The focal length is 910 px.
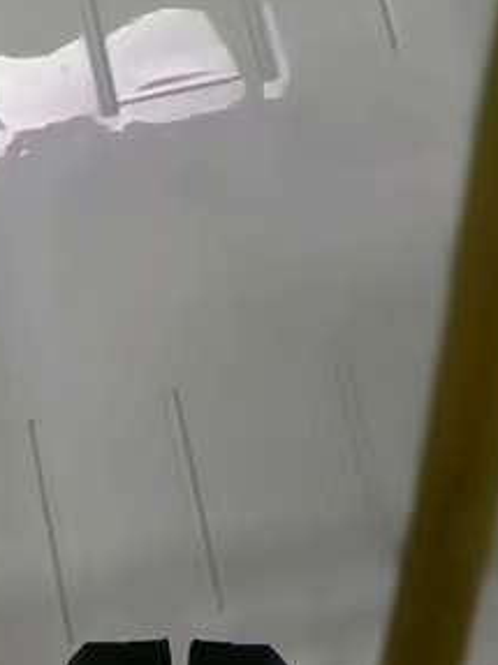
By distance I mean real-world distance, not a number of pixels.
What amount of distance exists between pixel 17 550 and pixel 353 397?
126 mm

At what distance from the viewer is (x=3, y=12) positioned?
0.333 m

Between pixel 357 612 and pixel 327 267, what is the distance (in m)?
0.116

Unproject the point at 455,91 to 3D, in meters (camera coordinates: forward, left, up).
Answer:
(0.334, -0.076, 0.090)

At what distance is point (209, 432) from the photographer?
32.1cm

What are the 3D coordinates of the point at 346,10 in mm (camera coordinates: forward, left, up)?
(337, -37, 123)

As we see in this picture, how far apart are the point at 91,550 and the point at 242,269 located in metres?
0.109

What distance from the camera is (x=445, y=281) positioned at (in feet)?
1.058

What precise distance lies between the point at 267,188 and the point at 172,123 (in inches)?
1.70

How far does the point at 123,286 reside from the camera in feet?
1.065

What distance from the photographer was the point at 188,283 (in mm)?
326

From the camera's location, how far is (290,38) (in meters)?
0.336

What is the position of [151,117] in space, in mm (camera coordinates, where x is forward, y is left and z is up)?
(331, 36, 80)

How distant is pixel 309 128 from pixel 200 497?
0.451 feet

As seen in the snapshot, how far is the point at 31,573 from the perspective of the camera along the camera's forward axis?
0.315 metres

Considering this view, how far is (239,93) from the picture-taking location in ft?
1.093

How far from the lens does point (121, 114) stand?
1.086 feet

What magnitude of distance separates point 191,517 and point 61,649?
6.1 centimetres
